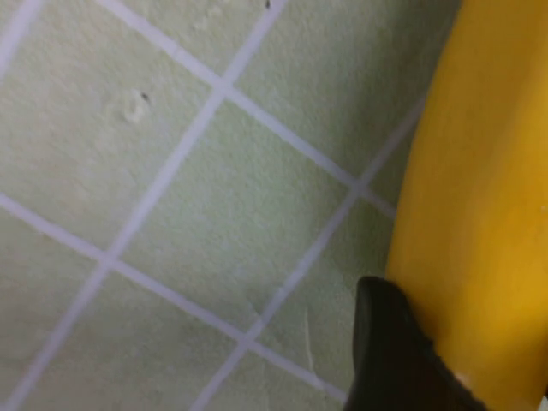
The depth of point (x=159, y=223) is 12.2 cm.
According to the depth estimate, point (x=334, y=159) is 12.2 cm from the camera.
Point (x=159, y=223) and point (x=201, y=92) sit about 3.2 cm from each other.
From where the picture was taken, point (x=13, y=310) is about 12.8 cm away.
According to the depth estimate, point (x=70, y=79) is 11.4 cm from the camera.
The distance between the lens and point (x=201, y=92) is 11.5 cm.
